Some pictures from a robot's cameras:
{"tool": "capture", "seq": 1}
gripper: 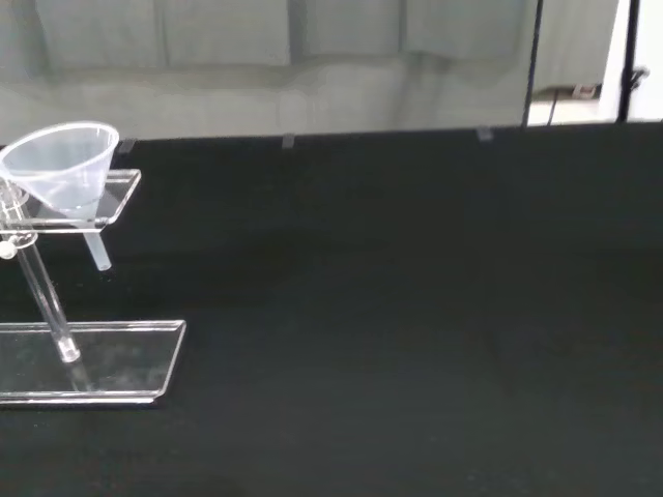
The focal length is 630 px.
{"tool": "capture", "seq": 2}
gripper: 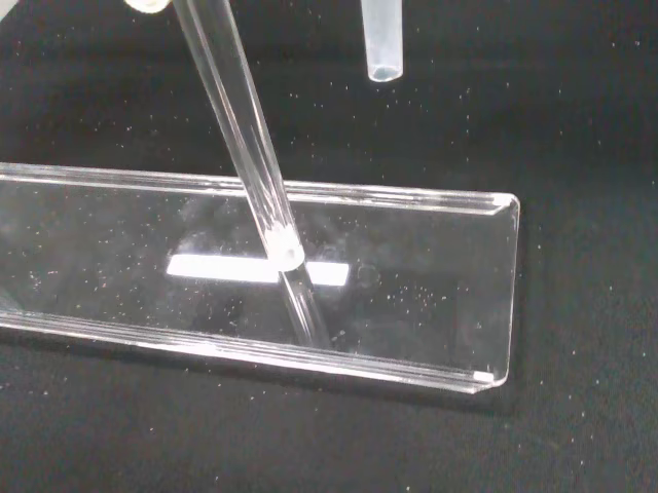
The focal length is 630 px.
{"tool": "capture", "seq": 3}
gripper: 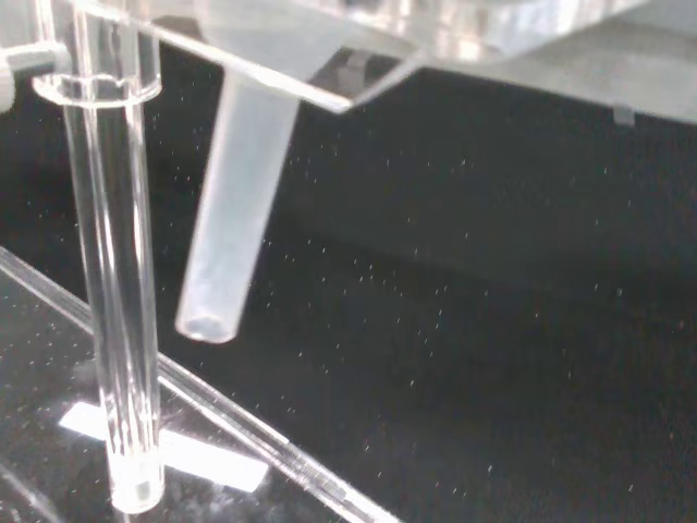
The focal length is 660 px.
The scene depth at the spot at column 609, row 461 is 0.271 m.
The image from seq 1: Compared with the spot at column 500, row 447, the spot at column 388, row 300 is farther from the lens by 0.151 m.
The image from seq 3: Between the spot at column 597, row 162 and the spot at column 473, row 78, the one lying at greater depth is the spot at column 473, row 78.
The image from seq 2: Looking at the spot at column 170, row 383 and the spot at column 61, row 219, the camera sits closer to the spot at column 170, row 383.
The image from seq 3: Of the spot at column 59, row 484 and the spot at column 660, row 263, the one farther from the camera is the spot at column 660, row 263.
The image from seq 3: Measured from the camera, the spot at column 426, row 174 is 0.462 m away.
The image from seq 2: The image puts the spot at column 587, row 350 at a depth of 0.249 m.
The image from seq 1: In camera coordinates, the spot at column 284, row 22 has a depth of 1.221 m.
